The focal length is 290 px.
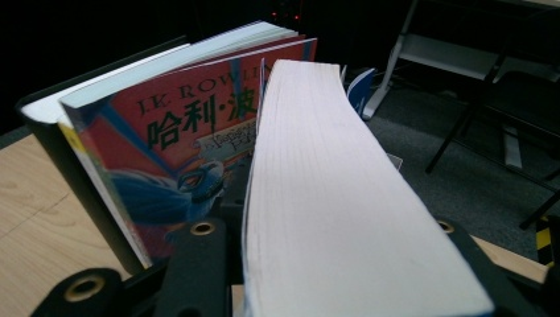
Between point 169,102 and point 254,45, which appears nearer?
point 169,102

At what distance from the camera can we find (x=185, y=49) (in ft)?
0.63

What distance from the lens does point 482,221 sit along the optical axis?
1.21m

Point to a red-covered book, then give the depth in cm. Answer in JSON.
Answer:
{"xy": [192, 159], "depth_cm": 20.8}

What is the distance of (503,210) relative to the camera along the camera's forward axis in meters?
1.25

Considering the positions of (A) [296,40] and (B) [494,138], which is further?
(B) [494,138]

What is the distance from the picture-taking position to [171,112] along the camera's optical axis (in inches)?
6.92

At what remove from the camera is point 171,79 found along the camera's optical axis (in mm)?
165

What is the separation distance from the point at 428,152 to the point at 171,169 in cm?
156.3

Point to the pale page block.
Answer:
(330, 218)

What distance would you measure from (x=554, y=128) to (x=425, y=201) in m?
0.50

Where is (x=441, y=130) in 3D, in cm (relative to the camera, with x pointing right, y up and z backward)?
(93.7, 16.6, -164.8)

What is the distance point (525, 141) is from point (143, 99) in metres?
2.04

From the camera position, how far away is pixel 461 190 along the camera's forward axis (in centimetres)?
132.1

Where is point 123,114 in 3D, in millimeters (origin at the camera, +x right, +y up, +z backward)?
(-83, 24, -153)

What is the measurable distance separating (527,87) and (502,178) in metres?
0.45

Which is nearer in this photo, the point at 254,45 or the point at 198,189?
the point at 254,45

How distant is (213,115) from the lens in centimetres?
20.0

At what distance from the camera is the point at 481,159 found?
148.9cm
